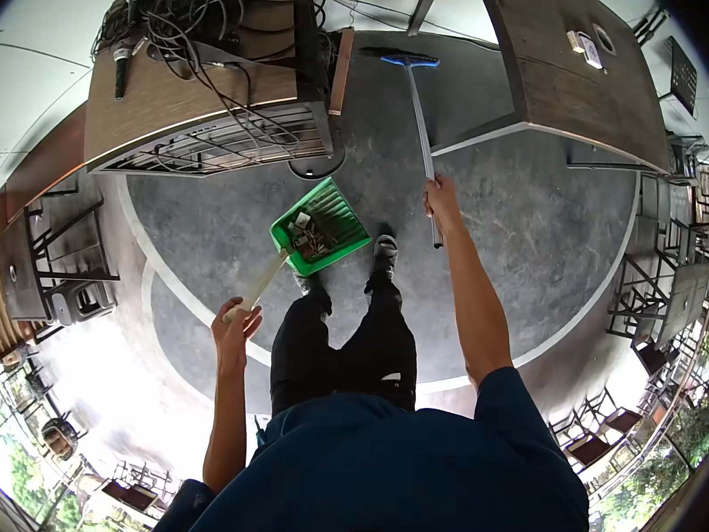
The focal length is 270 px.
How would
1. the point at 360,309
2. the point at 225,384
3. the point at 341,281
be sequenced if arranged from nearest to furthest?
the point at 225,384
the point at 341,281
the point at 360,309

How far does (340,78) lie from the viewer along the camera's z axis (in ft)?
3.411

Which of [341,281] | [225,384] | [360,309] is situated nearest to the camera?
[225,384]

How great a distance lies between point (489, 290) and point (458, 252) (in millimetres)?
81

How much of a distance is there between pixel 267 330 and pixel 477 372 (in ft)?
4.233

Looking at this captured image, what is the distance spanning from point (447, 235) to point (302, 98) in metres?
0.361

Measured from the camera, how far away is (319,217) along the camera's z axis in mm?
1083

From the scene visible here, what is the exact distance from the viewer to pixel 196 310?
132.2cm

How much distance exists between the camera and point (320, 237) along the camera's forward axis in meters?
1.103

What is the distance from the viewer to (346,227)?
108.5 centimetres

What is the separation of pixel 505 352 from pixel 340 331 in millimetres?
1119

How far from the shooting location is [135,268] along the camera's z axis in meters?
1.520

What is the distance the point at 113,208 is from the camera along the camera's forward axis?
1.544 m

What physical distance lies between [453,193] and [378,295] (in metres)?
0.637

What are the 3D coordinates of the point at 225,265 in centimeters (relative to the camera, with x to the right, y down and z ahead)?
(-64.7, -0.5, 127.1)

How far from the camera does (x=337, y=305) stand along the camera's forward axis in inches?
53.10

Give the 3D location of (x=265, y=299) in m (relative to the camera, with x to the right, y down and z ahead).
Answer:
(-0.462, 0.177, 1.369)

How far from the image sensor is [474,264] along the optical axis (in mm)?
400

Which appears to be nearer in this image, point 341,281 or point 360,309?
point 341,281

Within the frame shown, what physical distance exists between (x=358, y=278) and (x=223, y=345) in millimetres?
995

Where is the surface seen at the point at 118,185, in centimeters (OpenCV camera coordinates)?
(-143.4, -50.5, 115.5)

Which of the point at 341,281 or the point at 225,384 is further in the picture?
the point at 341,281
